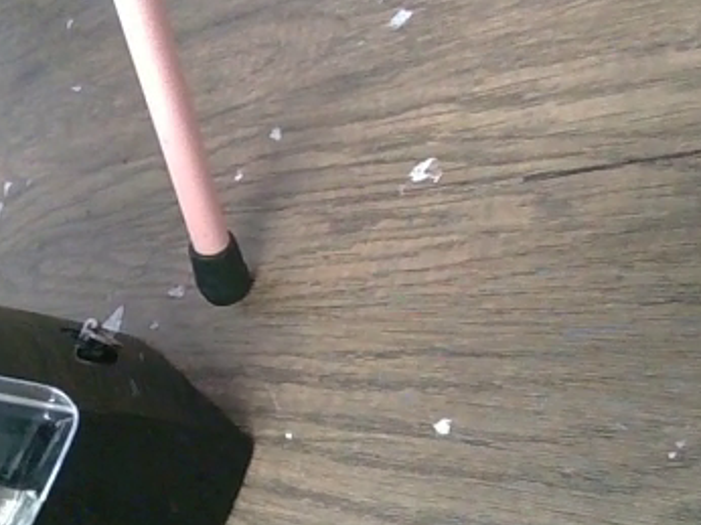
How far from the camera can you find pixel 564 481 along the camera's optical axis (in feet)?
0.658

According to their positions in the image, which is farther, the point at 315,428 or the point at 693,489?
the point at 315,428

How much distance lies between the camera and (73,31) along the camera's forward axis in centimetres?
47.0

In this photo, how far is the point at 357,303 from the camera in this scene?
26.2cm

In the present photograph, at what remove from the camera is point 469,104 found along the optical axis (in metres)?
0.263

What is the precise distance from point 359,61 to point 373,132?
0.034 m

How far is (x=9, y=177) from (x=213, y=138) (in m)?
0.186

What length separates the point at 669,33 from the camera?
22.9 cm

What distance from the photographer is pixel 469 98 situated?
26.3 centimetres

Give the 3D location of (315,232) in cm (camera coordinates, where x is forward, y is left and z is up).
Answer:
(28.5, 1.3, 1.1)

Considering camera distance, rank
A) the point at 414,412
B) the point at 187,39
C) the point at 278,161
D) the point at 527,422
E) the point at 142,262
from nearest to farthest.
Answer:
the point at 527,422 → the point at 414,412 → the point at 278,161 → the point at 142,262 → the point at 187,39

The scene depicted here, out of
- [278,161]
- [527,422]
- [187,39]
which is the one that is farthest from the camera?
[187,39]

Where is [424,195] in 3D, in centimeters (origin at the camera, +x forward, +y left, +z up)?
(26.1, -2.3, 2.1)

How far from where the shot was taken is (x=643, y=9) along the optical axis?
236 millimetres

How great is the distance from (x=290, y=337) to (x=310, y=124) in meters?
0.085

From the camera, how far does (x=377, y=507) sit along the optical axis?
22.9cm

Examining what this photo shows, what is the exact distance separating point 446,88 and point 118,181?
0.183 m

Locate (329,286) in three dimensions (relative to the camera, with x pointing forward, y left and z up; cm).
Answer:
(27.2, 0.8, -0.9)

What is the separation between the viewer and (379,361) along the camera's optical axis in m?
0.248

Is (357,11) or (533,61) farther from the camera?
(357,11)

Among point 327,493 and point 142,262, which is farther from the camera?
point 142,262

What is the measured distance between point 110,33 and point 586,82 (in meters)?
0.292

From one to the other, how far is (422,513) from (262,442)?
68mm
